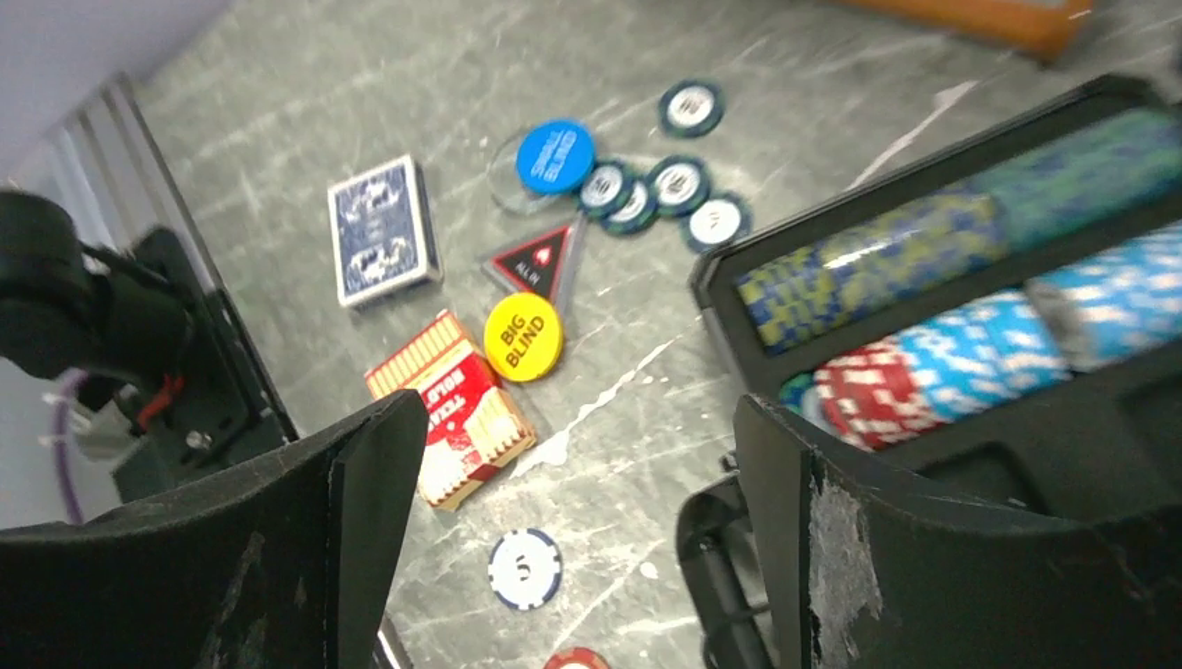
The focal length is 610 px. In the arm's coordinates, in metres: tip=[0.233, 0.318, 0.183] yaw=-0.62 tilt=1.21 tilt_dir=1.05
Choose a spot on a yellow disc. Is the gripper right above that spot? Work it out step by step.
Yellow disc: pixel (523, 328)
Where the gripper would land: (686, 475)
Offset right in the image ~ -0.087 m
Offset up in the image ~ 0.082 m
Image right, in the arm's axes = (cos(yaw), sin(yaw)) = (cos(-0.62), sin(-0.62)) = (0.814, -0.581)
Image up, in the arm's axes = (-sin(yaw), cos(yaw)) = (0.581, 0.814)
Move = offset right * image right + offset up * image up = -0.087 * (0.814, -0.581) + 0.082 * (0.581, 0.814) = (-0.023, 0.117) m
Target = tip + move = (0.233, 0.318) + (-0.023, 0.117) = (0.210, 0.435) m
Distance to move = sqrt((-0.023)**2 + 0.117**2) = 0.119 m
Lined up (within 0.02 m)? 0.119 >= 0.02, so no
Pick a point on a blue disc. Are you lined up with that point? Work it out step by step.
Blue disc: pixel (555, 154)
Where the gripper would land: (686, 475)
Offset right in the image ~ -0.067 m
Offset up in the image ~ 0.190 m
Image right, in the arm's axes = (cos(yaw), sin(yaw)) = (cos(-0.62), sin(-0.62)) = (0.814, -0.581)
Image up, in the arm's axes = (-sin(yaw), cos(yaw)) = (0.581, 0.814)
Move = offset right * image right + offset up * image up = -0.067 * (0.814, -0.581) + 0.190 * (0.581, 0.814) = (0.056, 0.194) m
Target = tip + move = (0.233, 0.318) + (0.056, 0.194) = (0.289, 0.512) m
Distance to move = sqrt(0.056**2 + 0.194**2) = 0.202 m
Lined up (within 0.02 m)? 0.202 >= 0.02, so no
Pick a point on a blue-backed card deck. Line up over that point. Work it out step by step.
Blue-backed card deck: pixel (379, 216)
Where the gripper would land: (686, 475)
Offset right in the image ~ -0.187 m
Offset up in the image ~ 0.166 m
Image right, in the arm's axes = (cos(yaw), sin(yaw)) = (cos(-0.62), sin(-0.62)) = (0.814, -0.581)
Image up, in the arm's axes = (-sin(yaw), cos(yaw)) = (0.581, 0.814)
Move = offset right * image right + offset up * image up = -0.187 * (0.814, -0.581) + 0.166 * (0.581, 0.814) = (-0.056, 0.244) m
Target = tip + move = (0.233, 0.318) + (-0.056, 0.244) = (0.177, 0.562) m
Distance to move = sqrt((-0.056)**2 + 0.244**2) = 0.250 m
Lined up before the move (within 0.02 m)? 0.250 >= 0.02, so no
